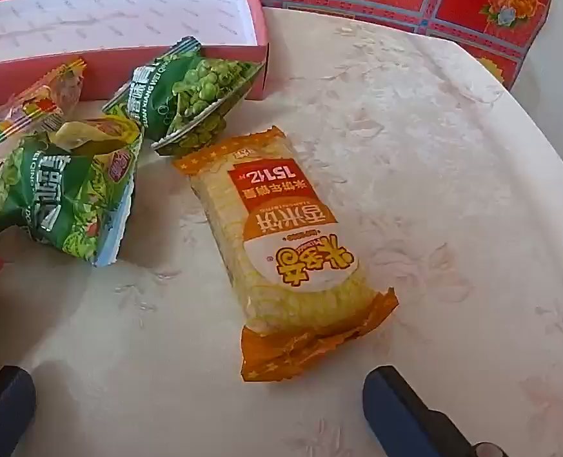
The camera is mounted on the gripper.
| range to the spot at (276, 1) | 314 millimetres |
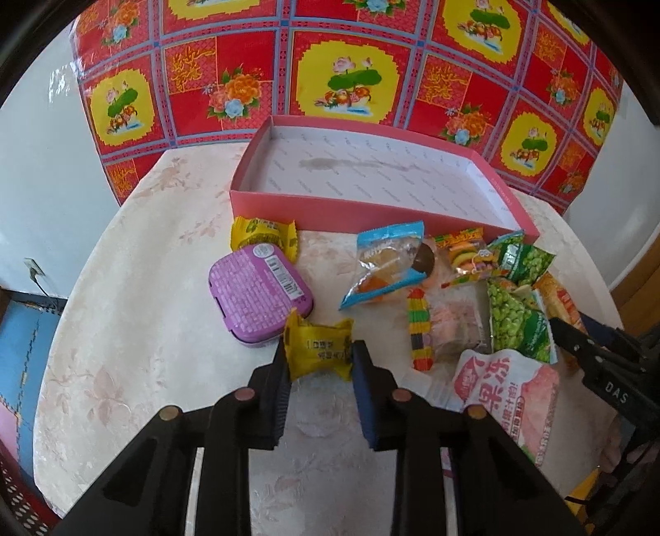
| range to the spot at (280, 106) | 240 millimetres |
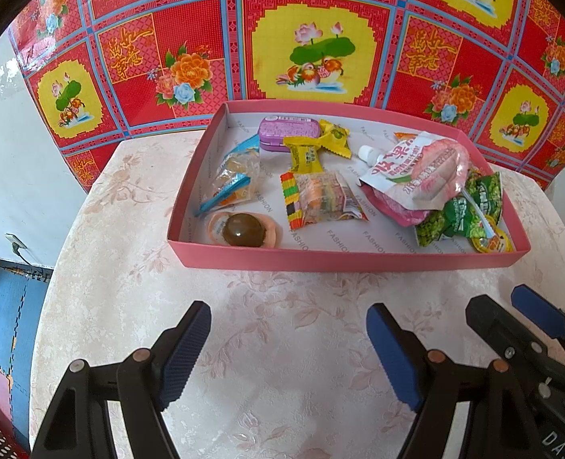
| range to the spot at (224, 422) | 99 millimetres |
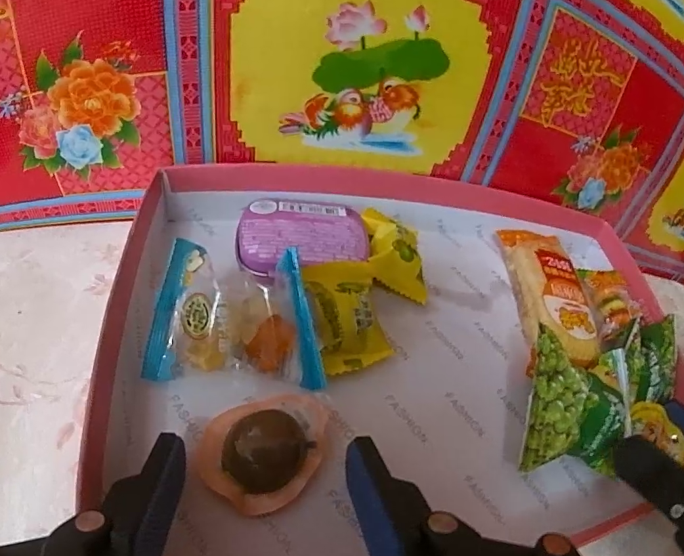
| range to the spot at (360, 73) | 161 millimetres |
